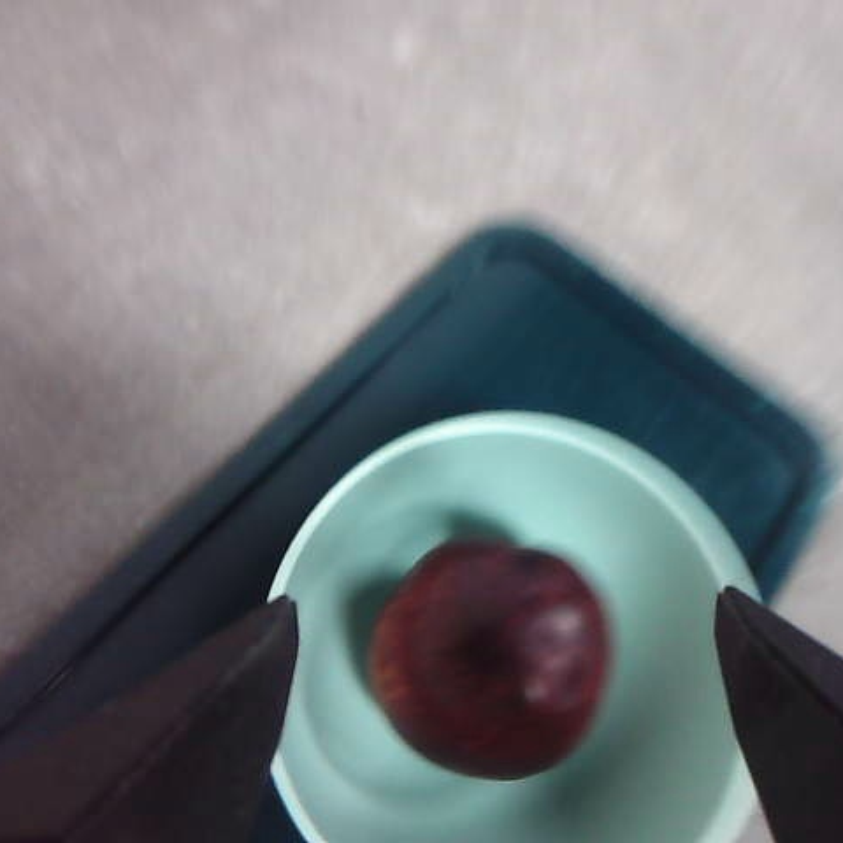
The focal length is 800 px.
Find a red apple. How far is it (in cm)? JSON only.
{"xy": [490, 641], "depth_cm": 19.1}
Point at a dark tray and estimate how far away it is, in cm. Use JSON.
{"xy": [515, 325], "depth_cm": 29.3}
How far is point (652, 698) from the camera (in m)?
0.23
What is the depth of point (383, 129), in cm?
32.4
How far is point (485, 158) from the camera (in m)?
0.33
